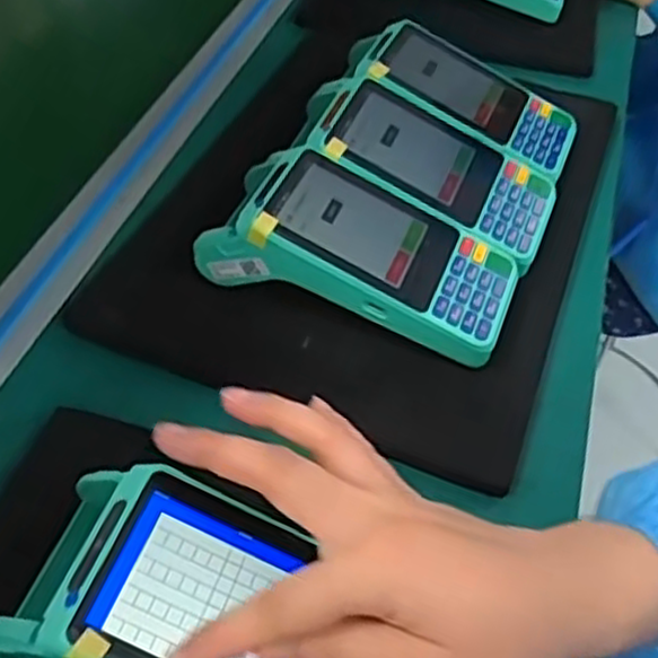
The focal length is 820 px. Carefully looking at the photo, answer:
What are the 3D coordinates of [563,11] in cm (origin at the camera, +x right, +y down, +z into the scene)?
(19.7, -26.6, 65.8)

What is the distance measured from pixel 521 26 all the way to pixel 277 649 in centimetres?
54.2

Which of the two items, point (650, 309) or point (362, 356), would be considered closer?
point (362, 356)

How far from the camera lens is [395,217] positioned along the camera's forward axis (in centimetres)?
45.3

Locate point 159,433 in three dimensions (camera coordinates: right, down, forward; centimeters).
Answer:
(-6.4, 3.9, 31.9)

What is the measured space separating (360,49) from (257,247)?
0.220 metres

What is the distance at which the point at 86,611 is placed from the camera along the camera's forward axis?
29.7 centimetres

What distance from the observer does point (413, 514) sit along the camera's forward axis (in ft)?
0.997

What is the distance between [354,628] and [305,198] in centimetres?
23.1

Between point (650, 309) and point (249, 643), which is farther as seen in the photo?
point (650, 309)

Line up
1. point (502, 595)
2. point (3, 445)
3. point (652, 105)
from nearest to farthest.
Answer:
point (502, 595) → point (3, 445) → point (652, 105)

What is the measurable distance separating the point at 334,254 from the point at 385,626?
7.73 inches

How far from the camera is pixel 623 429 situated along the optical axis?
138.5cm

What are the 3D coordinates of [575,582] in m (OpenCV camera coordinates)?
(0.085, 0.087, 0.290)

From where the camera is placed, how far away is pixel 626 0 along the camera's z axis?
698 mm

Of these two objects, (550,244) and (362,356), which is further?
(550,244)

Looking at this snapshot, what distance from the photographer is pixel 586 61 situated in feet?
2.150

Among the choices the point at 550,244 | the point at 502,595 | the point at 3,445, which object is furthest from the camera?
the point at 550,244

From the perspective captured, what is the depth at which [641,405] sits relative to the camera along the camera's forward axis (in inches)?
54.41

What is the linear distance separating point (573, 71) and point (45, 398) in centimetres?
47.8

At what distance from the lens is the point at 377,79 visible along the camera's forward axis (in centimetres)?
50.6

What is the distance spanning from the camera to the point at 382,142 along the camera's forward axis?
1.564ft

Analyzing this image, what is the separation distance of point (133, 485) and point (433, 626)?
0.126 m
